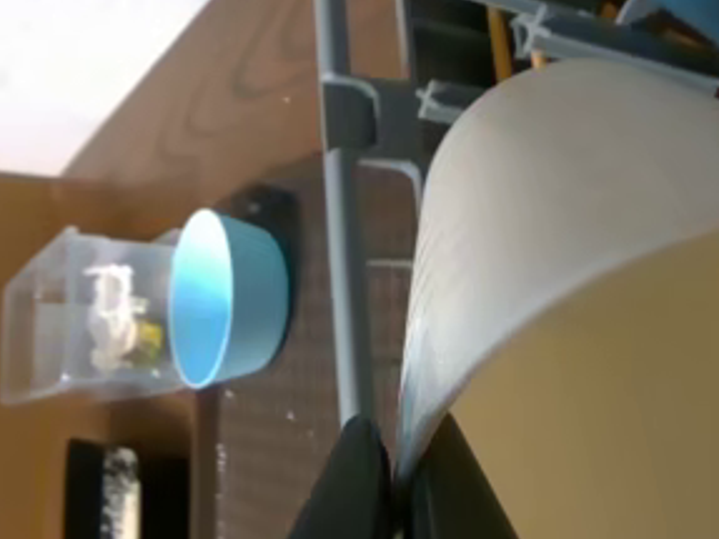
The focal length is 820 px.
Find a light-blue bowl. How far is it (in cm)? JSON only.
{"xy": [231, 254], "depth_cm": 52.1}
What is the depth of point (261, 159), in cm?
60.5
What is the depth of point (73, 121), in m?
1.036
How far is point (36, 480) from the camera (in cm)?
116.4
